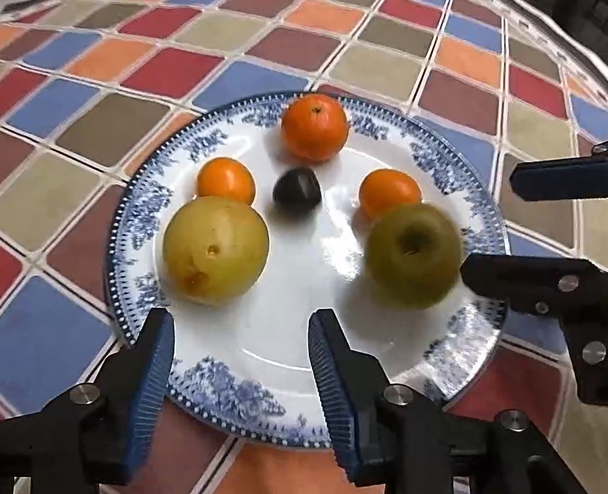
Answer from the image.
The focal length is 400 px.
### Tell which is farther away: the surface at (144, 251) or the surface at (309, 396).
the surface at (144, 251)

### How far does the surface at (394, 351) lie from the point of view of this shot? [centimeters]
18.4 cm

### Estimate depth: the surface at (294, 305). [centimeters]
19.5 cm

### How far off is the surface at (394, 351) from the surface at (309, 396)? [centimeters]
4.6 cm

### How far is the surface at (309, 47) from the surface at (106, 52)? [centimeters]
19.3 cm

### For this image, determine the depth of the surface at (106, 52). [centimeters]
31.3 cm

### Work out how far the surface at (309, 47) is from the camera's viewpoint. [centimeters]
32.3 cm

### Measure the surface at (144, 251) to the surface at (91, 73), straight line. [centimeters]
21.2 cm

